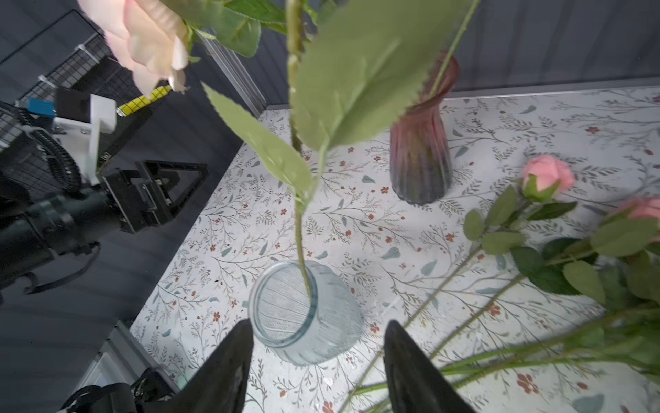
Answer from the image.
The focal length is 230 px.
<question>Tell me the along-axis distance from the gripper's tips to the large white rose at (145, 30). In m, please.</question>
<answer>Roughly 0.127 metres.</answer>
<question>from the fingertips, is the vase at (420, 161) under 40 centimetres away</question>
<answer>Yes.</answer>
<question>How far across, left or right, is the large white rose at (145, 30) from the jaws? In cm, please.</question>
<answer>11.4 centimetres to the left.</answer>
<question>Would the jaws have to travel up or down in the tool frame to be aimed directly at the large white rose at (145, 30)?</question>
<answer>Up.</answer>
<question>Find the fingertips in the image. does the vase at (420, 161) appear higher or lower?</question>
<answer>Higher.</answer>
